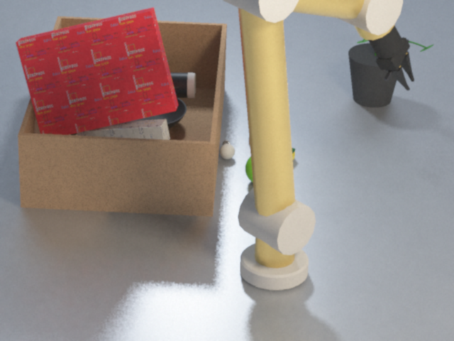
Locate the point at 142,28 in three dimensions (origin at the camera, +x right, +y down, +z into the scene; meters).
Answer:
(-0.174, -0.292, 3.241)

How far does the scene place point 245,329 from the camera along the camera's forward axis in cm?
290.5

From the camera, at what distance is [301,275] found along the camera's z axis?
3.030 metres

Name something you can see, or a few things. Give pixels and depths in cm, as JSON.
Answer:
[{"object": "box", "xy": [98, 73], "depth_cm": 326.9}]

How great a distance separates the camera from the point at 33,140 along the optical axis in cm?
318.4

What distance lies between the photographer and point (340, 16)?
9.551 ft

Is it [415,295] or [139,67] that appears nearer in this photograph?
[415,295]

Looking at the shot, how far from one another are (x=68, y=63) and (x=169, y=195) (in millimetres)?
348

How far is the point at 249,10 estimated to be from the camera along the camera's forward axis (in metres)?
2.704

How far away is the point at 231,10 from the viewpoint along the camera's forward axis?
4.191m

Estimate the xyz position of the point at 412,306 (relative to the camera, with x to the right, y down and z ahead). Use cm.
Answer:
(35.3, 25.9, 298.7)

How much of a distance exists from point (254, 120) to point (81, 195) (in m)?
0.543

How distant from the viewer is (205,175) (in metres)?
3.208

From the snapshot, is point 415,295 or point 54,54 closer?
point 415,295

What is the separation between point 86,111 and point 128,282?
0.440 metres

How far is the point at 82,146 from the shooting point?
3.187m

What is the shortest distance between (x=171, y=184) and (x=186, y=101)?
0.522m

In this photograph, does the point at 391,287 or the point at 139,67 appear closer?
the point at 391,287
